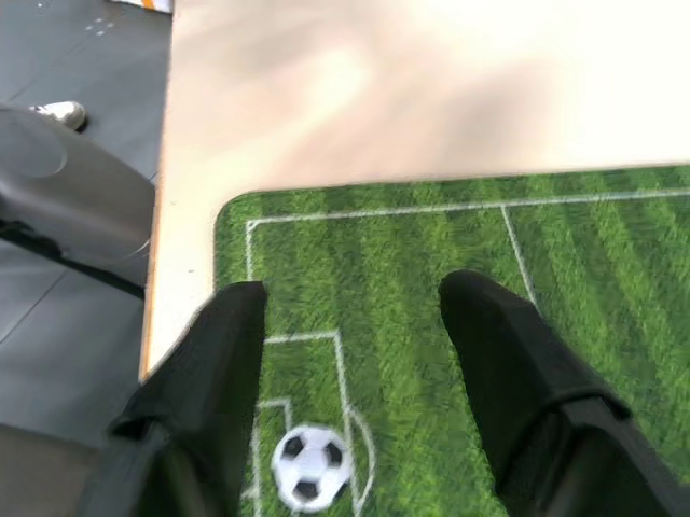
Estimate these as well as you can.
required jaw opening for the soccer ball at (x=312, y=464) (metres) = 0.027
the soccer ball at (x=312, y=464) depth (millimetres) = 142
